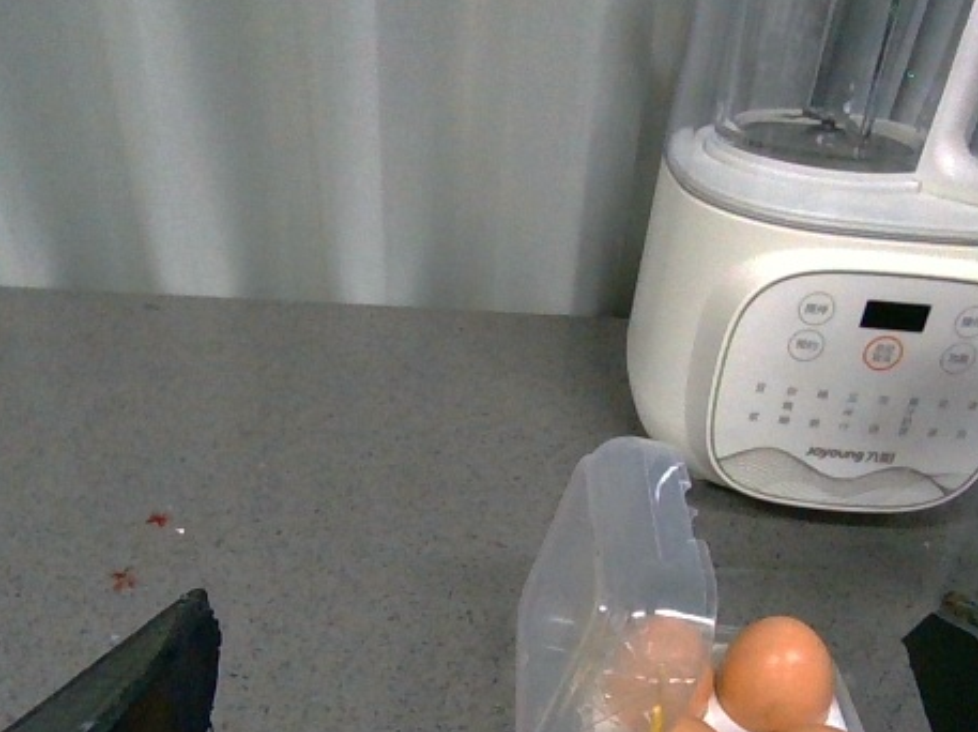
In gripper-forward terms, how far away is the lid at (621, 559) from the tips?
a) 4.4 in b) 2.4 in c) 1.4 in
a
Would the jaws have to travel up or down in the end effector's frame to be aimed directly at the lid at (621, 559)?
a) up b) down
b
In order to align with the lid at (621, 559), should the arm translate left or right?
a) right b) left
a
